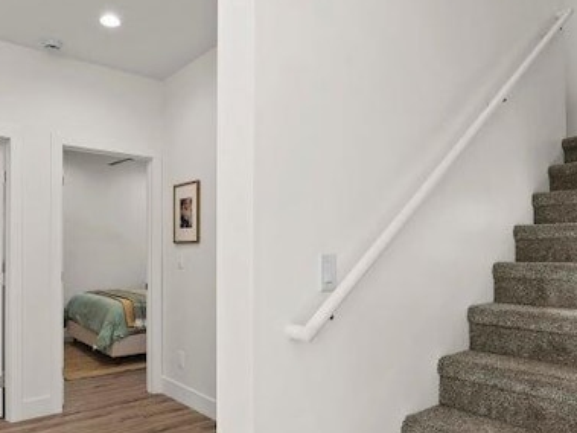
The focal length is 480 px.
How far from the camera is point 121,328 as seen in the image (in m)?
4.80

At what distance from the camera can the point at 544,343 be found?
6.20ft

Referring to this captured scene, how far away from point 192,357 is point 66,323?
304cm

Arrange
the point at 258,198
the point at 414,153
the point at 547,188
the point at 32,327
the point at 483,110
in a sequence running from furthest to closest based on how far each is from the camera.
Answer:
the point at 32,327 → the point at 547,188 → the point at 483,110 → the point at 414,153 → the point at 258,198

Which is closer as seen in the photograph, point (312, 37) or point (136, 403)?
point (312, 37)

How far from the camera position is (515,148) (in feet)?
8.42

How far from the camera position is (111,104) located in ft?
12.7

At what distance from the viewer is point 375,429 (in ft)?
5.45

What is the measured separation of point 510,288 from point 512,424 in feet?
2.39

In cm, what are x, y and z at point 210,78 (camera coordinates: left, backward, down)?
(60, -368, -104)

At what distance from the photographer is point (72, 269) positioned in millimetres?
6440

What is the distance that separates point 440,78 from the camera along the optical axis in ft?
6.85

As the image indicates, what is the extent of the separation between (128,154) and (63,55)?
2.85ft

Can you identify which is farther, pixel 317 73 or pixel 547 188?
pixel 547 188

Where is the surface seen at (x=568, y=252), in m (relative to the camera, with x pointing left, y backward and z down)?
(-1.25, -2.27, 0.17)

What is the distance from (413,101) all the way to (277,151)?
0.76 metres

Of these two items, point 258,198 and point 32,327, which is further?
point 32,327

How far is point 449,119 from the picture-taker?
2.12 meters

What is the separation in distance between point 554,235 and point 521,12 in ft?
3.85

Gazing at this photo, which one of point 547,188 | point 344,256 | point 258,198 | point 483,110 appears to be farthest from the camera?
point 547,188

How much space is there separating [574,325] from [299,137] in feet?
4.05

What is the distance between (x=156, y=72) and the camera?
402 centimetres

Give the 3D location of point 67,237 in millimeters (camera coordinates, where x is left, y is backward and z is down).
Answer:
(3111, -6464, 288)
